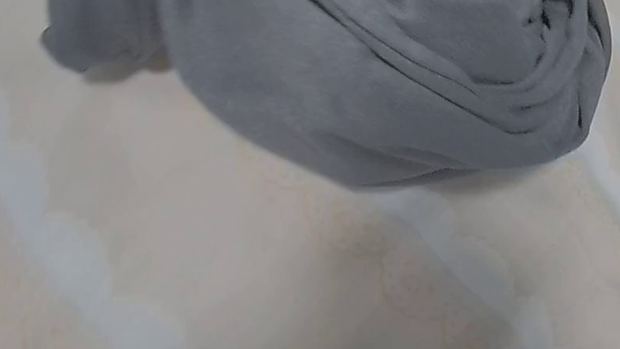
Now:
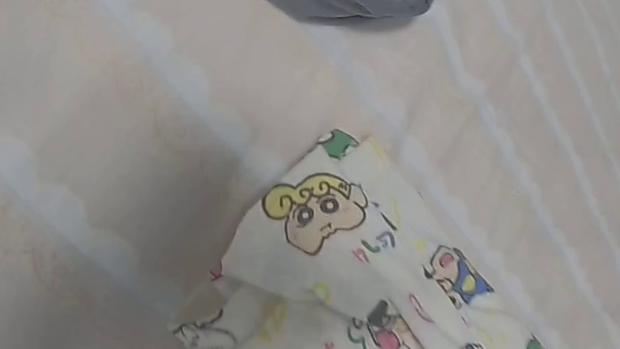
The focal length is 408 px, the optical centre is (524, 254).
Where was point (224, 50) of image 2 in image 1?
[212, 271]
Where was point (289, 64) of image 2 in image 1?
[340, 276]
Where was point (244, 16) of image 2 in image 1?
[246, 198]
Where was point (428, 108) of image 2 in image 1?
[595, 300]
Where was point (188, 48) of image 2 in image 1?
[146, 275]
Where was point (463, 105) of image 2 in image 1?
out of view
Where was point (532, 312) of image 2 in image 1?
out of view
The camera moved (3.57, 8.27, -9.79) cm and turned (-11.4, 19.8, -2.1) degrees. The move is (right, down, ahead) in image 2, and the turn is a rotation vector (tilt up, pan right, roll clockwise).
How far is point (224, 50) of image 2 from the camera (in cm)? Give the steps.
In image 1: (212, 271)
Lens distortion: too large to triangulate
Estimated depth ≈ 15.4 cm
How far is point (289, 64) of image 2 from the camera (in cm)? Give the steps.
In image 1: (340, 276)
Lens distortion: too large to triangulate
Estimated depth ≈ 18.2 cm
